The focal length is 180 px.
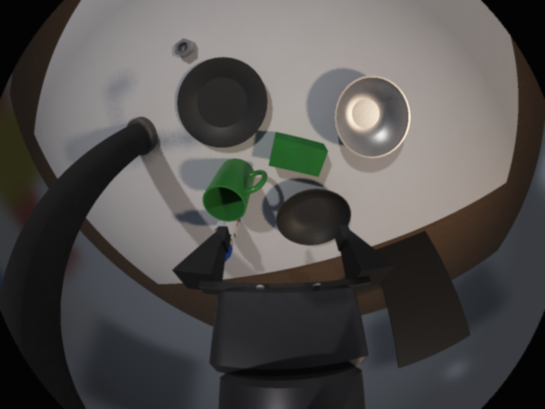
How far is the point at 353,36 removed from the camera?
0.19 m

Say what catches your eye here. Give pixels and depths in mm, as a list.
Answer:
- nut (181, 45): 203 mm
- bowl (372, 117): 273 mm
- block (297, 154): 299 mm
- plate (222, 102): 280 mm
- mug (235, 180): 293 mm

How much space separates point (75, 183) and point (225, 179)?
0.770 feet

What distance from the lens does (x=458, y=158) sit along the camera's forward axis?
0.29 metres

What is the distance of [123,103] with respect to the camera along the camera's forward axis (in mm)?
268

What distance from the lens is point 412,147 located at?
29.8cm

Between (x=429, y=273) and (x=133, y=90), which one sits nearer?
(x=133, y=90)

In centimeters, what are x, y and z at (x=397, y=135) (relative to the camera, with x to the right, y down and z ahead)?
(22.9, -12.5, 26.0)

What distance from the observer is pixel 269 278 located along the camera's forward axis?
224.7cm

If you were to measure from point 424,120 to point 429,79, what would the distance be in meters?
0.09

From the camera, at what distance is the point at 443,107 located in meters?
0.23

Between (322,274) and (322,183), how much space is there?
2.05 m

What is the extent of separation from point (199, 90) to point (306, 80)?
7.41 inches

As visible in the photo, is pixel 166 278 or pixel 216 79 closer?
pixel 216 79

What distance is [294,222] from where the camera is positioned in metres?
0.44

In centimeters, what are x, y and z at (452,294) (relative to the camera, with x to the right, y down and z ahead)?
(166.8, 83.2, 93.3)

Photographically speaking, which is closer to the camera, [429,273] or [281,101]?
[281,101]

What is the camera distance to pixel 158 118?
29.8 centimetres
